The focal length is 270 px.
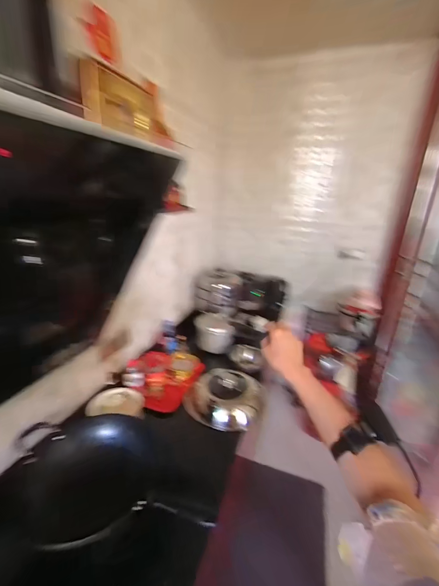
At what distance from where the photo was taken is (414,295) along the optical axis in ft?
5.171

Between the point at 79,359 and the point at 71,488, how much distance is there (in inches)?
16.70

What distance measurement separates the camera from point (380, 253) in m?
2.000

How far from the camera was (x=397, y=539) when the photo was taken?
0.952ft

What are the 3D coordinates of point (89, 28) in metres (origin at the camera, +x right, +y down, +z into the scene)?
(-0.410, -0.834, 0.850)

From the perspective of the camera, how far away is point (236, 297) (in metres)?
2.014

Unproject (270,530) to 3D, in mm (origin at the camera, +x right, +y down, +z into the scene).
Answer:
(200, 930, 1055)

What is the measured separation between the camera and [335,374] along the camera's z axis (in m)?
2.194

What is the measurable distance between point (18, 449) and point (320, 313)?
2155mm

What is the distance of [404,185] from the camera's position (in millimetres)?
1782

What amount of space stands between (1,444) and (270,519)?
1.009 metres

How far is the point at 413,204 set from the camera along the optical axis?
1745mm

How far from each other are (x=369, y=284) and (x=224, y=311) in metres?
1.106

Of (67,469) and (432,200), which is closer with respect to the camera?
(67,469)

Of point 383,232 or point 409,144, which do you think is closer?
point 409,144

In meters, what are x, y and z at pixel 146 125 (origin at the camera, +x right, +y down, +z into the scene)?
(-0.287, -0.659, 1.060)

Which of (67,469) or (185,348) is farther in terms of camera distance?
(185,348)

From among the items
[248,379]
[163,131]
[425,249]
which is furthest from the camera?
[425,249]

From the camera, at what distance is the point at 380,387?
2079 millimetres

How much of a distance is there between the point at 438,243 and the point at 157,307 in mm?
1499

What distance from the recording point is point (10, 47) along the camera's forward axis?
1533 mm

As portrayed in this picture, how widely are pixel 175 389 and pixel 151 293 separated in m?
0.512

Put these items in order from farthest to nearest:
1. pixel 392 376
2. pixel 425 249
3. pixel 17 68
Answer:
pixel 392 376, pixel 17 68, pixel 425 249
